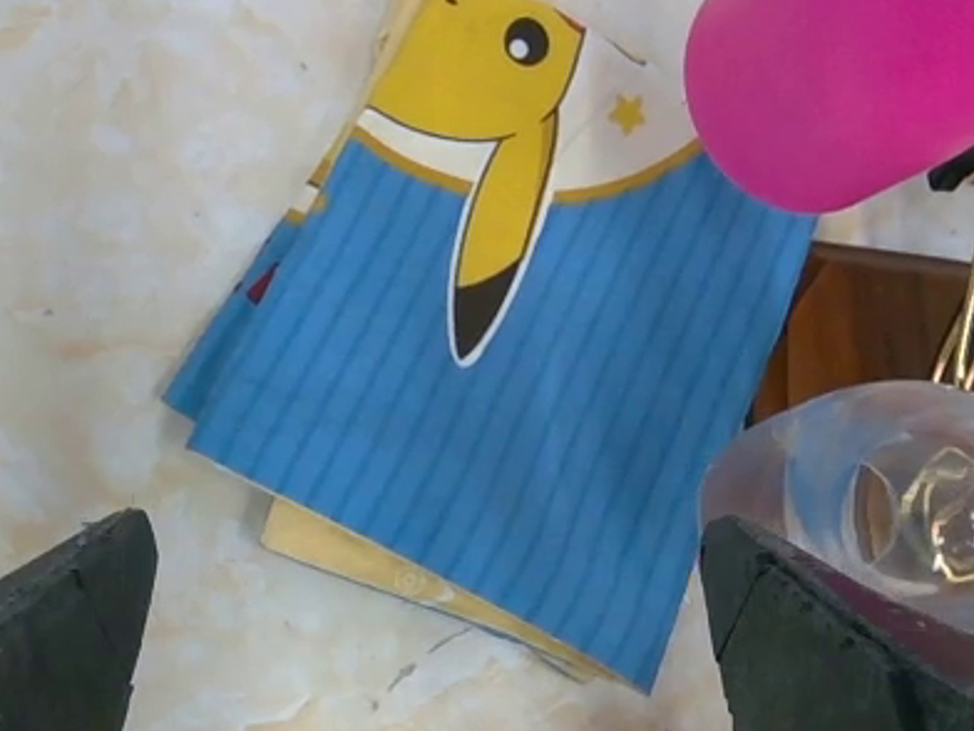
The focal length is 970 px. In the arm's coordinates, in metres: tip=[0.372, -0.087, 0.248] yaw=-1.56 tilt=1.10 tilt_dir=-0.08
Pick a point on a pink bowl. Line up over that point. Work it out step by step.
Pink bowl: at (910, 31)
Where the gripper would land: (323, 596)
Error right in the picture ≈ 0.123 m
Error up in the picture ≈ 0.128 m
Picture right, in the arm's axes = (cos(yaw), sin(yaw)) = (cos(-1.56), sin(-1.56)) = (0.011, -1.000)
Picture up, in the arm's axes = (-sin(yaw), cos(yaw)) = (1.000, 0.011)
Move = error right × picture right + error up × picture up = 0.123 × (0.011, -1.000) + 0.128 × (1.000, 0.011) = (0.129, -0.122) m
Target = tip + move = (0.372, -0.087) + (0.129, -0.122) = (0.501, -0.209) m
Distance to move = √(0.129² + (-0.122)²) = 0.178 m
Lined up to begin with (within 0.02 m)? 0.178 ≥ 0.02, so no
